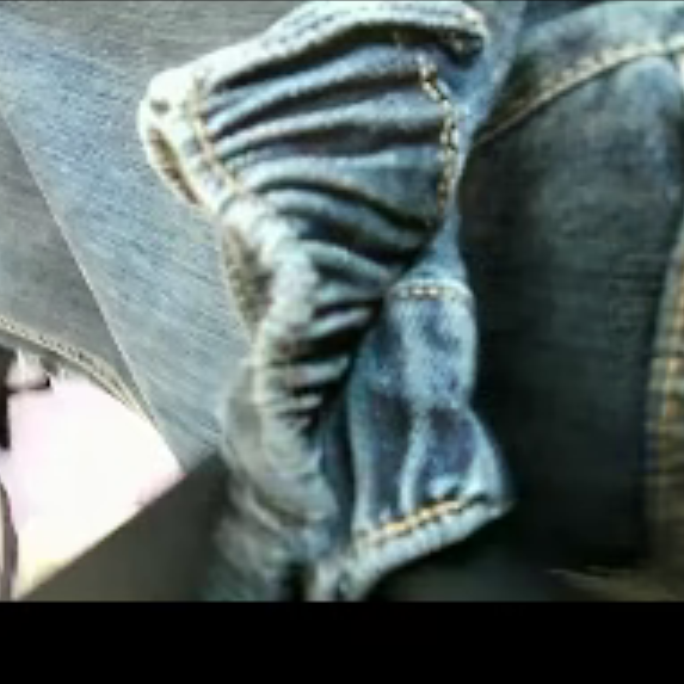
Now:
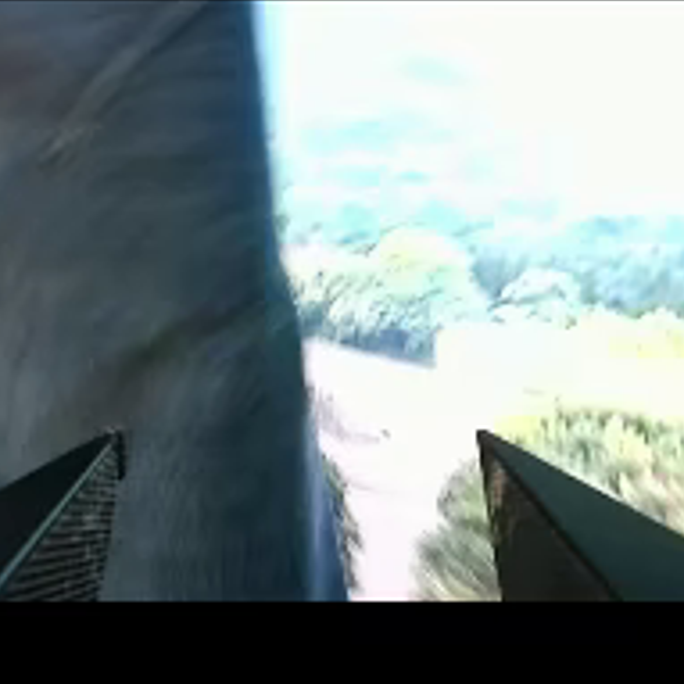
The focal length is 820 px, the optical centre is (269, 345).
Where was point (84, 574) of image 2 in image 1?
on the gripper
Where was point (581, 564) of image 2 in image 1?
on the gripper
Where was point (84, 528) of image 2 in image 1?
on the gripper
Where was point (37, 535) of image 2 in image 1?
on the gripper
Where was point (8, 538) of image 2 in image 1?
on the gripper
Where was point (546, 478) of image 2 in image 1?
on the gripper
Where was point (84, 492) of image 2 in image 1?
on the gripper
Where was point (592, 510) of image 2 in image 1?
on the gripper
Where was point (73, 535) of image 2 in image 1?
on the gripper
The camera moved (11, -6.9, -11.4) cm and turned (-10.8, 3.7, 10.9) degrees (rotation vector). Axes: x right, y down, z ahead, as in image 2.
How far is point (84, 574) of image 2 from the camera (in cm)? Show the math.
In image 1: it moves with the camera, so can't triangulate
Estimated depth ≈ 12.8 cm
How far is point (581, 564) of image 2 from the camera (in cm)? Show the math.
In image 1: it moves with the camera, so can't triangulate
Estimated depth ≈ 12.1 cm
